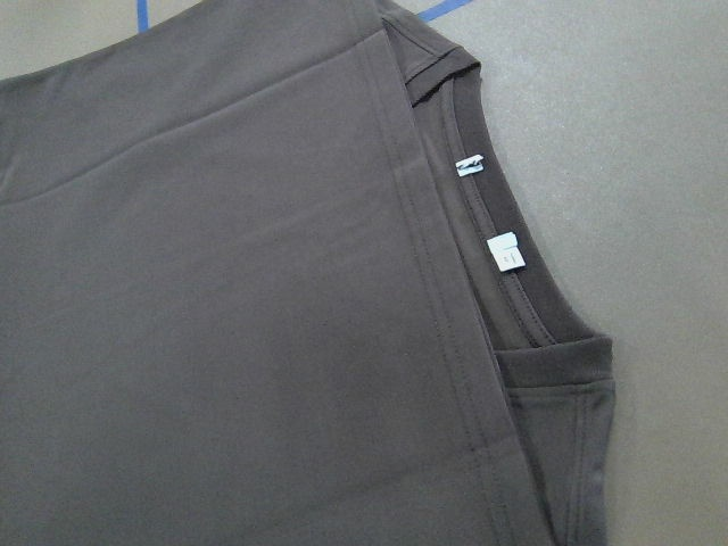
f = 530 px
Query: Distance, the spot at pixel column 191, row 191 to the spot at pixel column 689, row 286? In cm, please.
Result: ~28.8 centimeters
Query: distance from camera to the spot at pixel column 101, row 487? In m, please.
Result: It's 0.290 meters away.
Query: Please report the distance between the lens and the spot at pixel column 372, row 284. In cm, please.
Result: About 27.8 centimeters.
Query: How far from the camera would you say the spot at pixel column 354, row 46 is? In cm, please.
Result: I'd estimate 34.3 centimeters.
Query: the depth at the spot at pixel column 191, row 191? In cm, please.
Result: 34.7 centimeters.
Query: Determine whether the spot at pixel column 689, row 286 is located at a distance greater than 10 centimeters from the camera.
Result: Yes.
